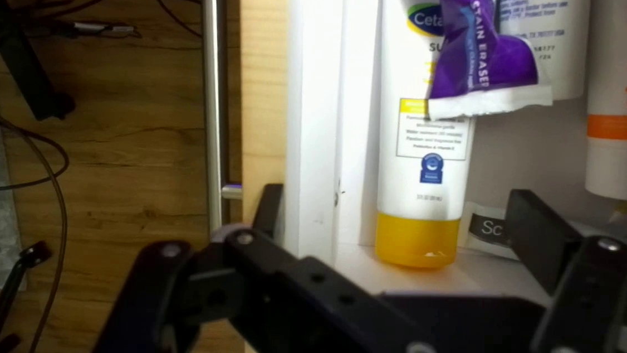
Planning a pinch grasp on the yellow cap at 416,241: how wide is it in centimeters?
Roughly 2.6 cm.
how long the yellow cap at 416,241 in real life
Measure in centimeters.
4.2 cm end to end.
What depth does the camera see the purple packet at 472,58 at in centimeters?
The depth is 17.3 cm.
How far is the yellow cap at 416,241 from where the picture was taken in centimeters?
The camera is 21.0 cm from the yellow cap at 416,241.
